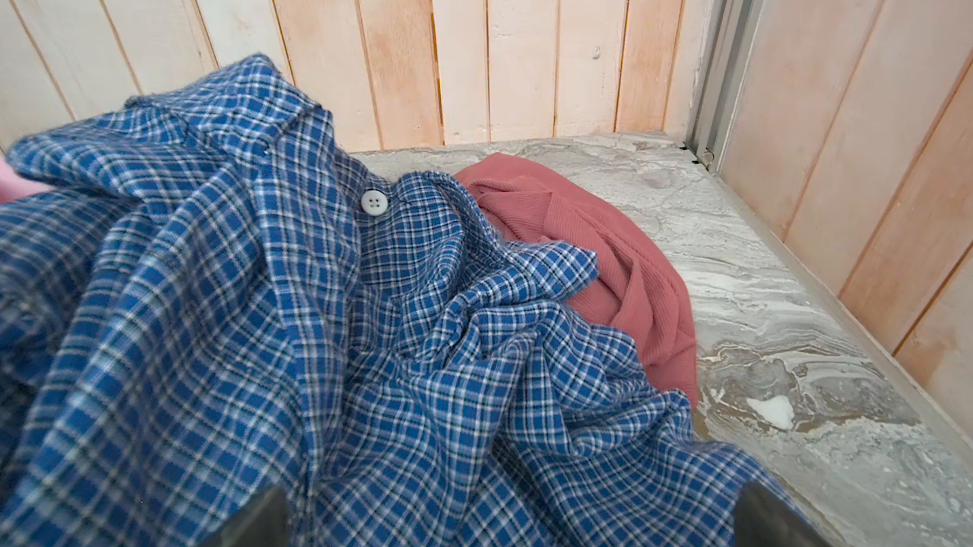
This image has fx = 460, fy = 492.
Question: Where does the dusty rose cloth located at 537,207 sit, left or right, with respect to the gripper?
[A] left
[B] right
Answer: B

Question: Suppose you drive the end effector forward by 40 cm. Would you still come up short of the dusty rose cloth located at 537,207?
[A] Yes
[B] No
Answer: B

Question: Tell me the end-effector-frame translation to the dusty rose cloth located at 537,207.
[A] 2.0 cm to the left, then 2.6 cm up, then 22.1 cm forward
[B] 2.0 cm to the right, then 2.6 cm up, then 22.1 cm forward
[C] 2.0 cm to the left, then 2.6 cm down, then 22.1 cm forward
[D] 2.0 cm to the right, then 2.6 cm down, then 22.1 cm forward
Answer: D

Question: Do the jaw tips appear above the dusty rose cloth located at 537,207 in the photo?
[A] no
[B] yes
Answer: A

